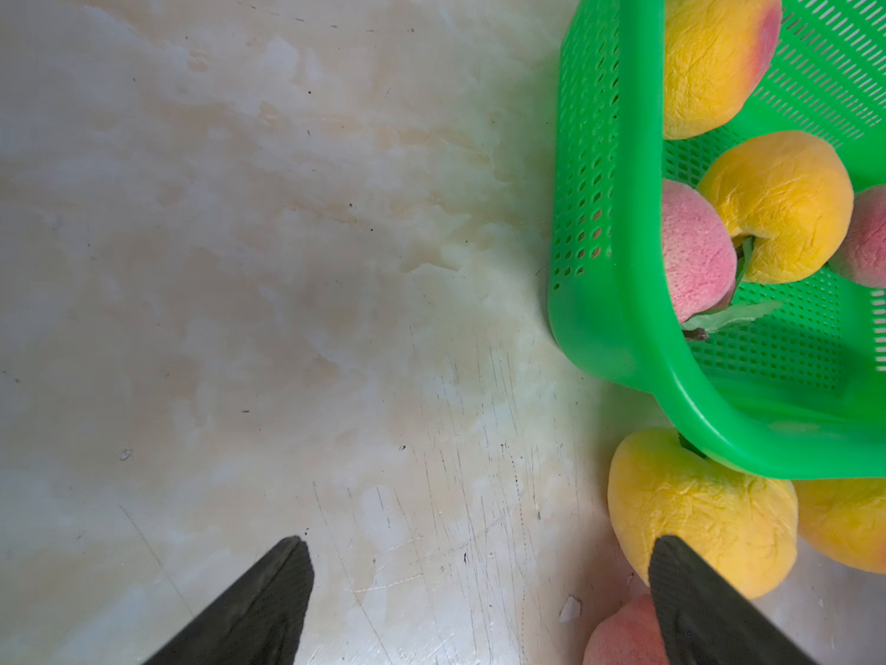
Q1. Is the fingertip distance to the yellow peach at pixel (701, 512) shorter than 5 cm? (yes/no)
A1. No.

